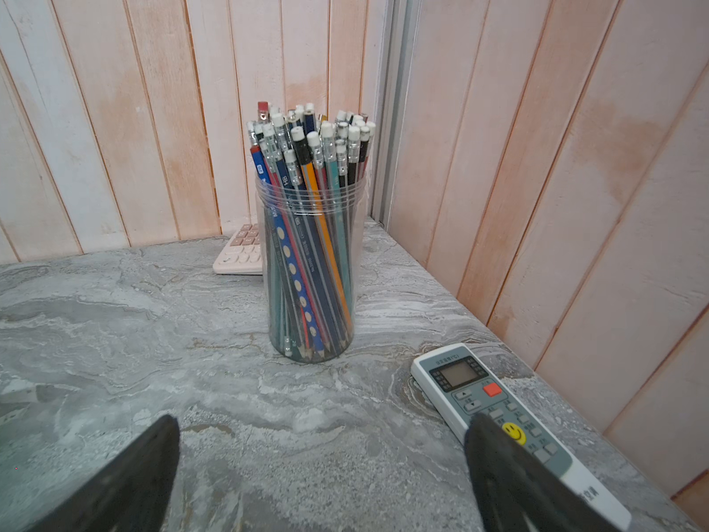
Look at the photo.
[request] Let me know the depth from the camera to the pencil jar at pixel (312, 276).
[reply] 22.6 cm
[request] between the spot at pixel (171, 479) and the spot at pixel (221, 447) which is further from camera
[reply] The spot at pixel (221, 447)
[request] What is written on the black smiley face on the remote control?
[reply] The smiley face on the remote control is yellow rather than black, and no writing can be made out on it.
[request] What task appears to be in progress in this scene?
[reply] The open gripper is facing items on a tabletop and holds nothing visible, so the specific task cannot be determined from this image alone.
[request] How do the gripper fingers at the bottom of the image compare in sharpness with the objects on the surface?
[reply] The dark gripper fingers appear blurred, whereas the objects on the surface are noticeably sharper.
